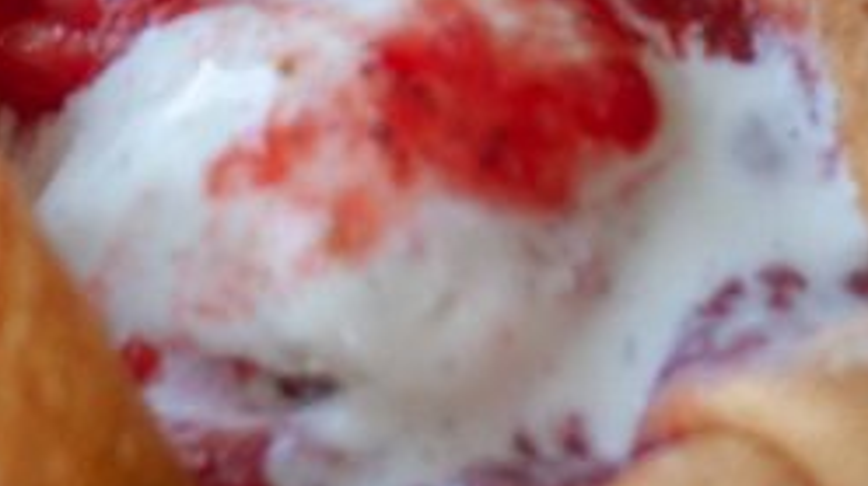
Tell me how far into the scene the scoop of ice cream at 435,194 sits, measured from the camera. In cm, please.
41.1 centimetres.
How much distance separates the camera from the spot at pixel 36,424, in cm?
39.4 centimetres.
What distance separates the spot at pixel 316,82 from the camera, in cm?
41.4 centimetres.
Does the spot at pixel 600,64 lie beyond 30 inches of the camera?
No.
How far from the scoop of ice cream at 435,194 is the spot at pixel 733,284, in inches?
0.9 inches.
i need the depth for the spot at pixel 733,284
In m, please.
0.419 metres.
